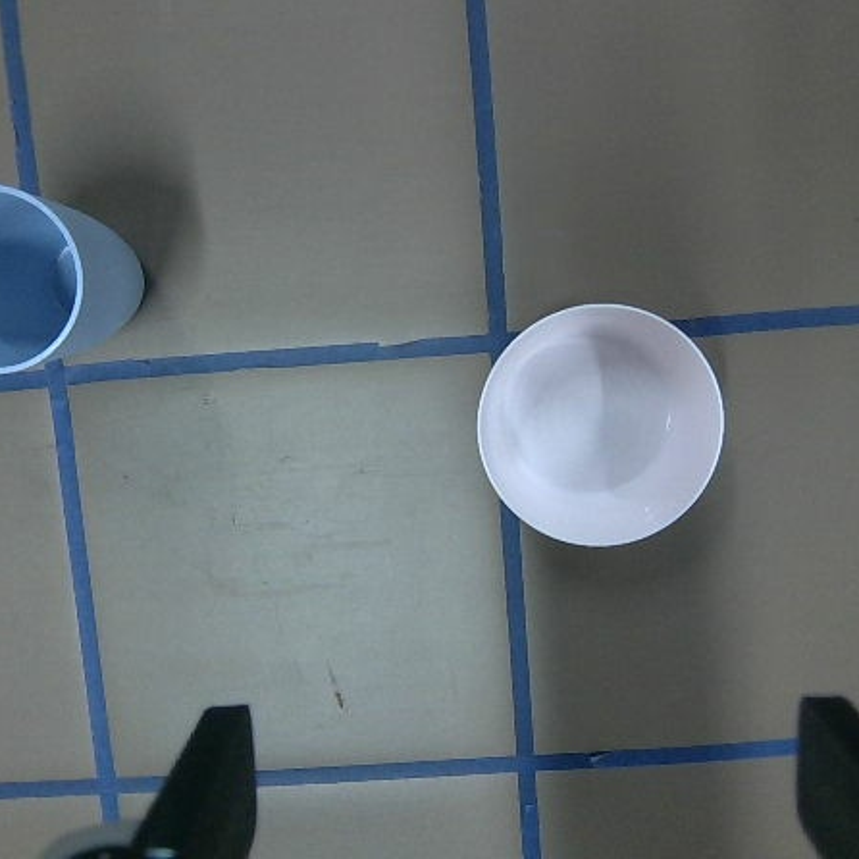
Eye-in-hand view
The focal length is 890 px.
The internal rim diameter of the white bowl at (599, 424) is 113 mm.
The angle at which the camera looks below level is 80 degrees.
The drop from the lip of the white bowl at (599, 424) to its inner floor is 40 mm.
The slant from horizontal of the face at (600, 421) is 2 degrees.
